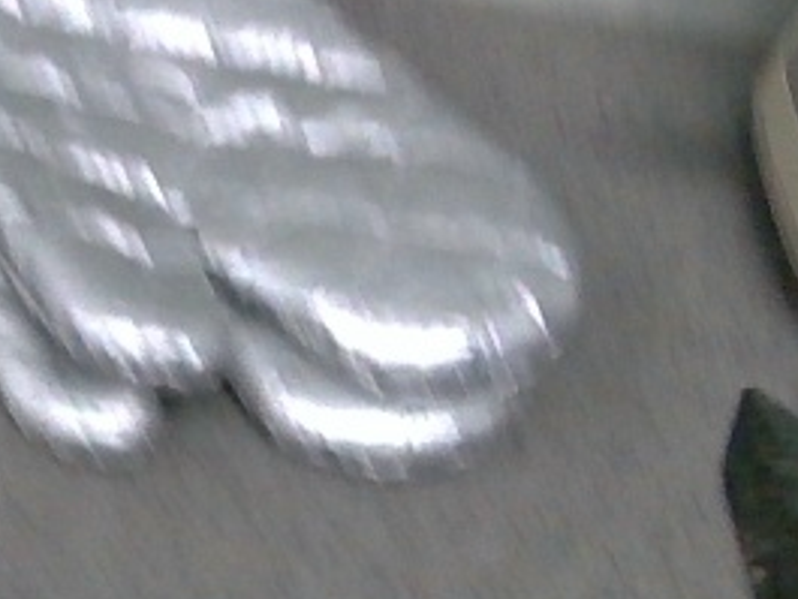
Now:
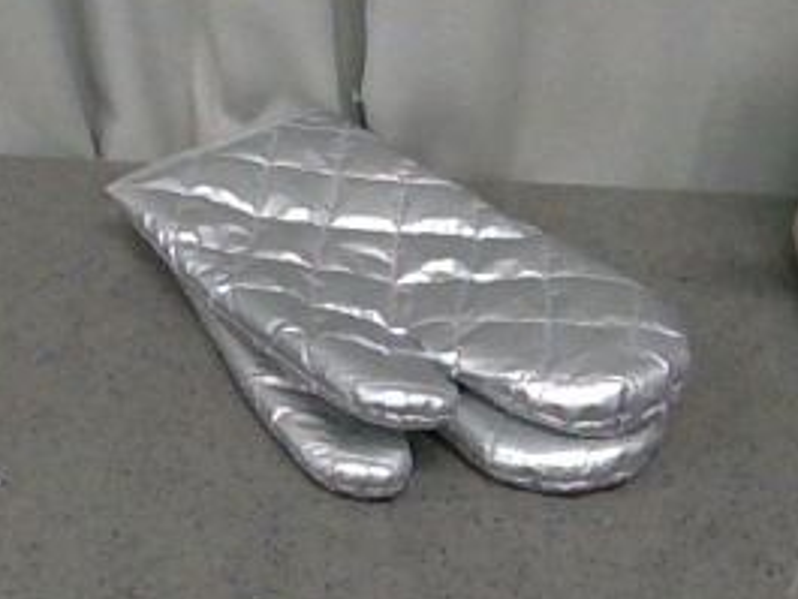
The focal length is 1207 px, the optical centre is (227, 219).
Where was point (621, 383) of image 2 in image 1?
[467, 329]
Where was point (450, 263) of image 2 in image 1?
[276, 117]
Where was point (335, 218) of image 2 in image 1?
[131, 33]
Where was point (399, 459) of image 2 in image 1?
[138, 418]
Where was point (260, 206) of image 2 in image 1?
[29, 4]
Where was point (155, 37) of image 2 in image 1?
out of view
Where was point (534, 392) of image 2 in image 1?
[345, 334]
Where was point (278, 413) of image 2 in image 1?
out of view
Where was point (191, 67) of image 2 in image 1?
out of view
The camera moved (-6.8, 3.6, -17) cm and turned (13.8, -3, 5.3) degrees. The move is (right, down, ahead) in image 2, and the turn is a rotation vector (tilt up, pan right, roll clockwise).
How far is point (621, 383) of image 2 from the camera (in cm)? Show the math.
Match in image 1: (467, 329)
Lens distortion: small
With the camera's turn undone = (467, 329) rotated by (-13.8, 3, -5.3) degrees = (572, 610)
Disparity in y = 610 − 383 = 227 px
Pixels from centre = 610 − 219 = 391 px
Depth = (focal length × move down − pixels from centre × move ahead) ÷ disparity = (1207 × 3.6 − 391 × (-17)) ÷ 227 = (4345.2 − (-6647)) ÷ 227 = 10992.2 ÷ 227 = 48.4 cm
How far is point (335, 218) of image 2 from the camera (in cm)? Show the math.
Match in image 1: (131, 33)
Lens distortion: small
With the camera's turn undone = (131, 33) rotated by (-13.8, 3, -5.3) degrees = (192, 332)
Disparity in x = 192 − 335 = -143 px
Pixels from centre = 192 − 227 = -35 px
Depth = (focal length × move right − pixels from centre × move ahead) ÷ disparity = (1207 × (-6.8) − (-35) × (-17)) ÷ (-143) = (-8207.6 − 595) ÷ (-143) = -8802.6 ÷ (-143) = 61.6 cm
